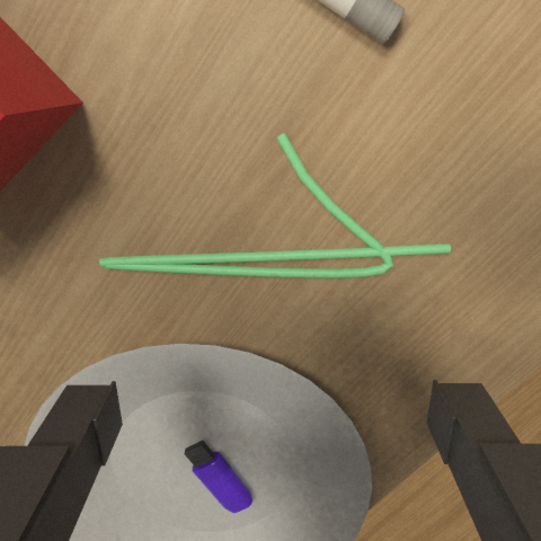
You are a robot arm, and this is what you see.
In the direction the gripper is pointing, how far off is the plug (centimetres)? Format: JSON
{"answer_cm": 8.3}

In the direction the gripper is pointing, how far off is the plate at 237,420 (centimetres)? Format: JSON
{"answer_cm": 9.3}

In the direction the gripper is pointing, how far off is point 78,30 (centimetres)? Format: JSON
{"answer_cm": 9.9}

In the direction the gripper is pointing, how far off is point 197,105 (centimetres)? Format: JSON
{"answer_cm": 9.8}

